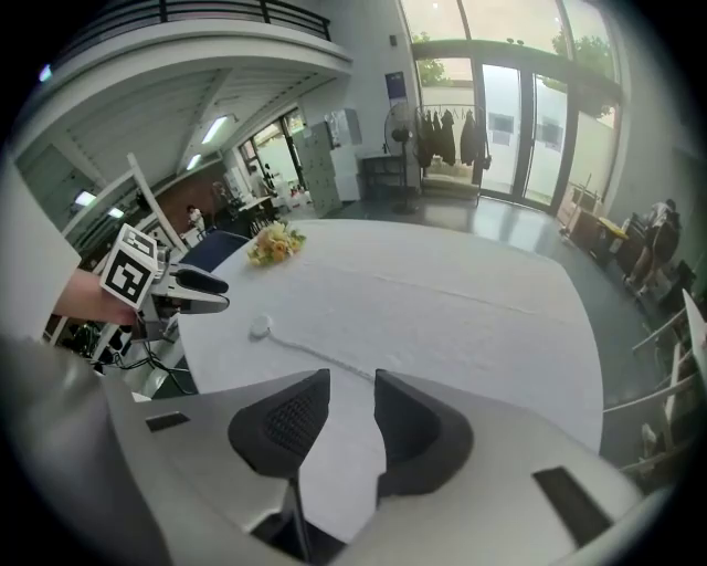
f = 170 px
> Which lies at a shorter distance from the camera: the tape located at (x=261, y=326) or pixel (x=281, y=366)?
That would be pixel (x=281, y=366).
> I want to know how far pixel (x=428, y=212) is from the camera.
Roughly 226.3 centimetres from the viewpoint.
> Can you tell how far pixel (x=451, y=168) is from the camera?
The depth is 246.1 centimetres.
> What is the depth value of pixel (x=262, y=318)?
34.2 centimetres.
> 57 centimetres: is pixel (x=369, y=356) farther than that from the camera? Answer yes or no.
no
